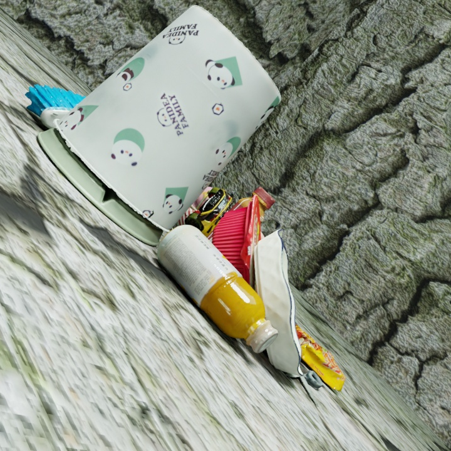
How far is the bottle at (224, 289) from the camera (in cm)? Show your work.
Endpoints: (166, 232), (268, 346)
True size ≈ 19.4 cm
Size in the image = √((268 − 166)² + (346 − 232)²) = 153 px
Focal length ≈ 570 px
Depth = focal length × true size / size in the image = 570 × 19.4 / 153 = 72.3 cm
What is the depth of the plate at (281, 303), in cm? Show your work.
Endpoints: (271, 233), (294, 378)
True size ≈ 20.9 cm
Size in the image = √((294 − 271)² + (378 − 233)²) = 147 px
Depth = focal length × true size / size in the image = 570 × 20.9 / 147 = 81.0 cm
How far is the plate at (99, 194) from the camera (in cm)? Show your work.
Endpoints: (39, 133), (156, 244)
True size ≈ 23.4 cm
Size in the image = √((156 − 39)² + (244 − 133)²) = 161 px
Depth = focal length × true size / size in the image = 570 × 23.4 / 161 = 82.8 cm
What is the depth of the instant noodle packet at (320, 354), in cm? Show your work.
Endpoints: (296, 330), (345, 380)
True size ≈ 13.3 cm
Size in the image = √((345 − 296)² + (380 − 330)²) = 70 px
Depth = focal length × true size / size in the image = 570 × 13.3 / 70 = 108.3 cm
